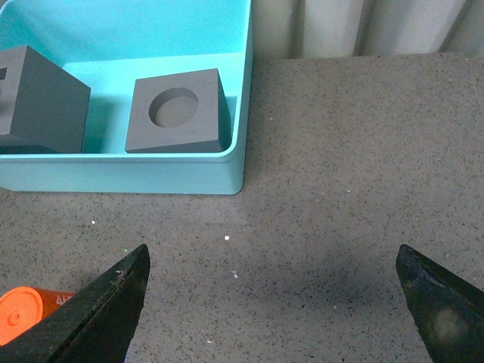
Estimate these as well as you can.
Moving straight along its axis, the tool tip reaches the level of the box @ (111,43) after 39.8 cm.
Relative to my fingers, the box @ (111,43) is on my left.
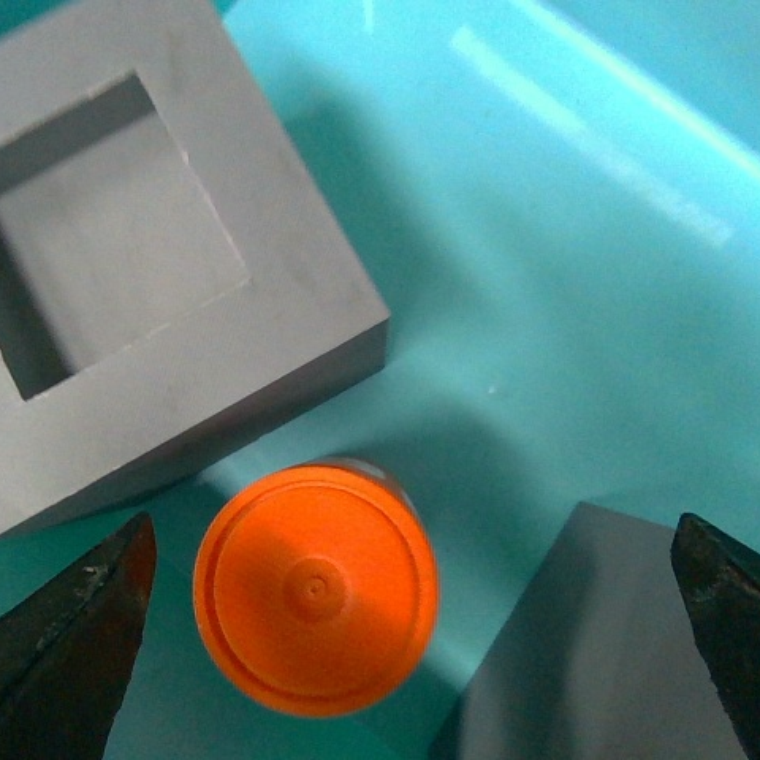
Moving straight along its axis, the tool tip reaches the level of the square-recess cube after 5.3 cm.
Relative to my fingers, the square-recess cube is on my left.
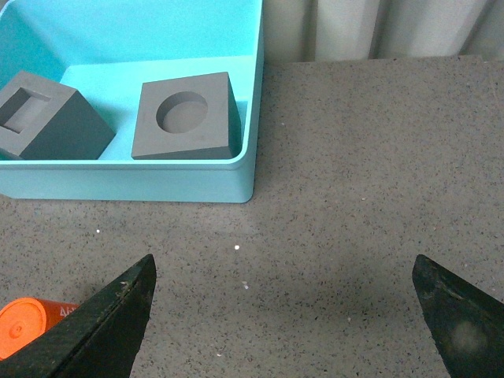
Moving straight along its axis, the tool tip reaches the level of the square-recess cube @ (50,122) after 23.0 cm.
Relative to my fingers, the orange cylinder is on my left.
